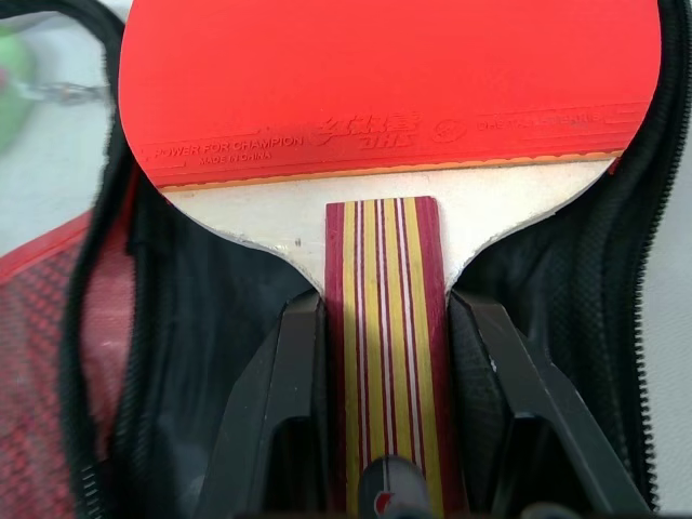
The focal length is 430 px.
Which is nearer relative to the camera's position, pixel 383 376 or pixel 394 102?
pixel 383 376

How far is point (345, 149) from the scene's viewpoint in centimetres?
10.7

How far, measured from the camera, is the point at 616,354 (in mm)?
96

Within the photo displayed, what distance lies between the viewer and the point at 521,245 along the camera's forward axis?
10.8 cm

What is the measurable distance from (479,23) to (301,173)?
0.06 m

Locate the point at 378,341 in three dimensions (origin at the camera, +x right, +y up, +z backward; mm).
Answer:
(7, -15, -80)

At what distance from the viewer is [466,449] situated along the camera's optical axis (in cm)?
7.2

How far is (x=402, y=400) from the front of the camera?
0.08 metres

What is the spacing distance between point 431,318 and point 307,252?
31mm

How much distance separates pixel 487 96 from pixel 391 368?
71mm

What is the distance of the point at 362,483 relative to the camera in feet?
0.24

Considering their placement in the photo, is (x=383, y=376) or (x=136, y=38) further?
(x=136, y=38)

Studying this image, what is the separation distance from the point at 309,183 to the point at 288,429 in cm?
6.3

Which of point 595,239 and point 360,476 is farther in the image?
point 595,239

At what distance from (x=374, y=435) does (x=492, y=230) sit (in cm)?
5.0

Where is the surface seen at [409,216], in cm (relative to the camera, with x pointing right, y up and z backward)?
(1.5, 0.9, -9.5)

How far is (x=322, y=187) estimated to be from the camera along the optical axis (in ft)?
0.34

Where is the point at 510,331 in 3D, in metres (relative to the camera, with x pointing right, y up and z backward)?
(0.028, -0.012, -0.069)

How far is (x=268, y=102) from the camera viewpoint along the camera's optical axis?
0.11 metres

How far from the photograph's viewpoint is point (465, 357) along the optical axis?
0.246 feet
